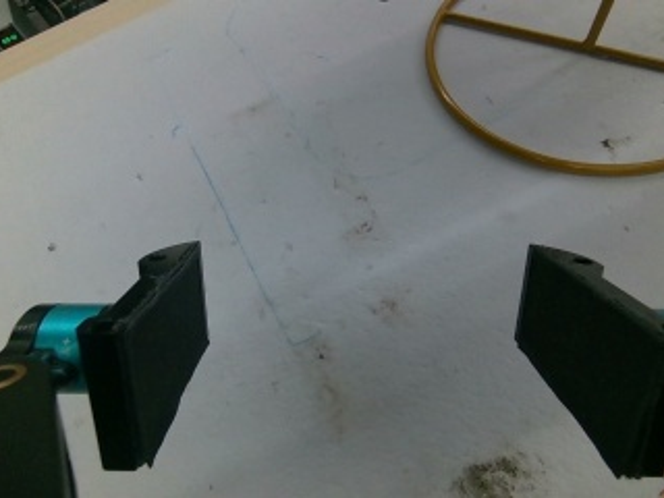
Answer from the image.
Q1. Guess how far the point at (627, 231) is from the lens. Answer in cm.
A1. 18.3cm

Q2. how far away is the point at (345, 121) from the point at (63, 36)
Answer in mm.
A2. 224mm

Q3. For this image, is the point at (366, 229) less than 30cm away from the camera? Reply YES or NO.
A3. YES

